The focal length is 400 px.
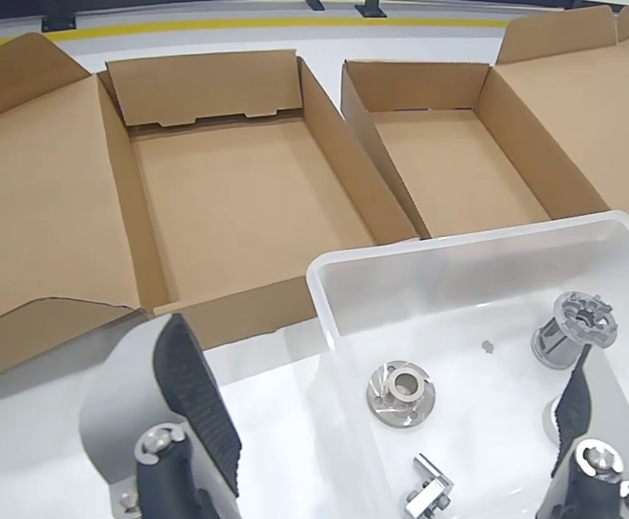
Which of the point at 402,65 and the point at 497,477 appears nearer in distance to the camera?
the point at 497,477

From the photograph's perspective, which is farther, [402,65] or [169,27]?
[169,27]

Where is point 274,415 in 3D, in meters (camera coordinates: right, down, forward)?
(-0.032, 0.121, 0.303)

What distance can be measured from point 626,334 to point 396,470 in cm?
25.7

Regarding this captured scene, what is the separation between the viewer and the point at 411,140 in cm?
53.8

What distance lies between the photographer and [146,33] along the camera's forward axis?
1759 millimetres

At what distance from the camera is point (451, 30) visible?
208.9 cm

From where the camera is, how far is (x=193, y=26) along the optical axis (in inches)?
71.91

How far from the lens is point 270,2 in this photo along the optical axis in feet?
6.663

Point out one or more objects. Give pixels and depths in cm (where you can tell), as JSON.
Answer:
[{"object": "clear plastic tray", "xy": [470, 232]}, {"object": "small silver angled bracket", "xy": [426, 493], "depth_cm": 24.8}, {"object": "round flanged metal hub", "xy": [404, 393], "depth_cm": 30.7}]

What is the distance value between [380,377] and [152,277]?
202 mm

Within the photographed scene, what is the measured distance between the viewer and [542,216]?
0.465 m

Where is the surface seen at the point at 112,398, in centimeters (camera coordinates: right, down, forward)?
(-4.4, 3.0, 8.8)

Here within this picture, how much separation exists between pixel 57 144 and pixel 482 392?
443mm

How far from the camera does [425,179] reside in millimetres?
490

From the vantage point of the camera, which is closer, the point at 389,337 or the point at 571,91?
the point at 389,337

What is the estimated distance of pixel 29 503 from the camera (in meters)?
0.261

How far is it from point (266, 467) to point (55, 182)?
29.8 centimetres
